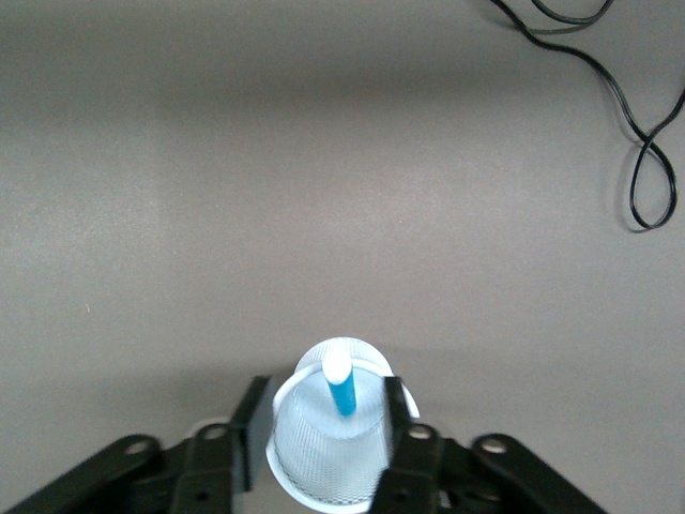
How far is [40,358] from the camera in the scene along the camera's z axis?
1.066 feet

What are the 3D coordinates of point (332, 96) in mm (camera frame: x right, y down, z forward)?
(-11, -133, 339)

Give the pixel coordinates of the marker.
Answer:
(339, 391)

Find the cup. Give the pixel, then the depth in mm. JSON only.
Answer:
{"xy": [322, 450], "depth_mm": 287}

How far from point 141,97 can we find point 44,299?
179mm

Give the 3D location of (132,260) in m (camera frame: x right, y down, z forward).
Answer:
(-0.170, 0.002, 0.330)

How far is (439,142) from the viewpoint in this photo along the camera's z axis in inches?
13.37

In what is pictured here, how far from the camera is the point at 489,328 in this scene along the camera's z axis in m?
0.34

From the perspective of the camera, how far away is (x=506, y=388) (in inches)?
13.13

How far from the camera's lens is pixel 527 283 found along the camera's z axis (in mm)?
337

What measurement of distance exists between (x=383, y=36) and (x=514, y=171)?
156 mm

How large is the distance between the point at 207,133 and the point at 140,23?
4.24 inches

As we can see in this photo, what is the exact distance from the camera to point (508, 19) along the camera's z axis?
1.132 ft

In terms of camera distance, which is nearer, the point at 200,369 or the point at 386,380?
the point at 386,380

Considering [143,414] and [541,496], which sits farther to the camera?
[143,414]

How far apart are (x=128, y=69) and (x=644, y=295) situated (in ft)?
1.52

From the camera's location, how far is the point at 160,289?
0.33 metres

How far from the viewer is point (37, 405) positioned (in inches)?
12.74

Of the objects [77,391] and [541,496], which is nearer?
[541,496]
